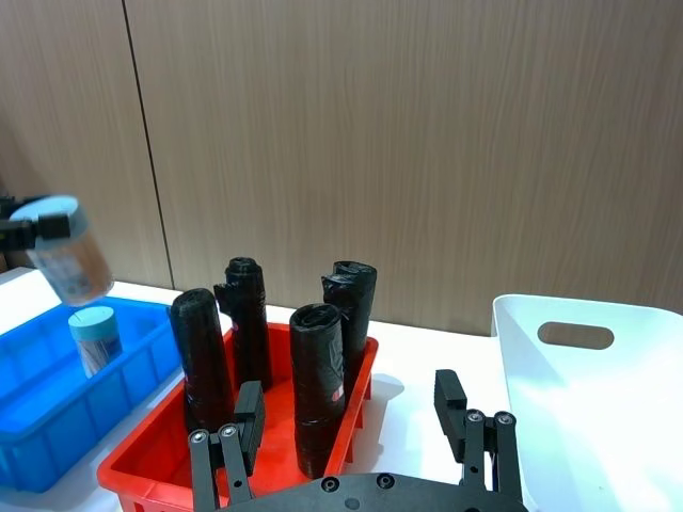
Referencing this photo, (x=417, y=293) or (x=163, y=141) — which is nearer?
(x=417, y=293)

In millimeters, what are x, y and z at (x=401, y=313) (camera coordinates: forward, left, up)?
(645, -95, -87)

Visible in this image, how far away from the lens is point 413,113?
53.8 centimetres

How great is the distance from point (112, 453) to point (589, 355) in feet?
1.602

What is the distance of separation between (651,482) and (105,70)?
862 mm

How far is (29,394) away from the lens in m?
0.500

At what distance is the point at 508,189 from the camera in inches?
21.04

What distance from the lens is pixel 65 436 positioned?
0.385 meters

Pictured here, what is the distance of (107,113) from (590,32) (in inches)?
27.11

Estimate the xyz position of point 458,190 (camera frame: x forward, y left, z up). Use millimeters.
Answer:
(554, -156, 87)

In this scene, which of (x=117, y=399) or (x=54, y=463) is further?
(x=117, y=399)

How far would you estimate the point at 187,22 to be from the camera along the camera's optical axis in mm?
587

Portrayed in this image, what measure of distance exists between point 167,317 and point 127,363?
0.347 feet

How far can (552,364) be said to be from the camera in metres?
0.490

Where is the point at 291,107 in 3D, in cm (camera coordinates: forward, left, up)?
(58.3, 6.7, 20.8)

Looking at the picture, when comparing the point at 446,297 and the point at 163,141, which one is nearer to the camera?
the point at 446,297

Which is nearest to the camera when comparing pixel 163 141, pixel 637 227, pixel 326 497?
pixel 326 497

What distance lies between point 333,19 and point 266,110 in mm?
150

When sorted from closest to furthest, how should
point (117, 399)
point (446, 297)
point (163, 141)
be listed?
point (117, 399)
point (446, 297)
point (163, 141)

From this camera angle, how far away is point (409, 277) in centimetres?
62.1

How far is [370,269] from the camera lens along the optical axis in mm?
435

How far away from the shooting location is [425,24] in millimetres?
497

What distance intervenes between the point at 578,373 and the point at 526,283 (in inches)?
5.26
